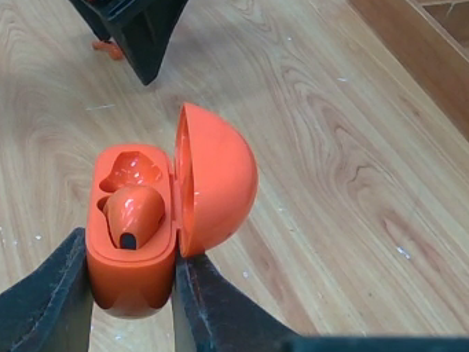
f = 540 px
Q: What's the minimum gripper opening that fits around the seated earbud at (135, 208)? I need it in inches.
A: Around 0.5 in.
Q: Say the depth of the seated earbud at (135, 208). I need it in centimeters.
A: Around 11.8 cm.
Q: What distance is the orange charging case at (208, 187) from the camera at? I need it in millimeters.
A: Around 110 mm.
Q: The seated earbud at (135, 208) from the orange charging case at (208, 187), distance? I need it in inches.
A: Around 0.7 in.
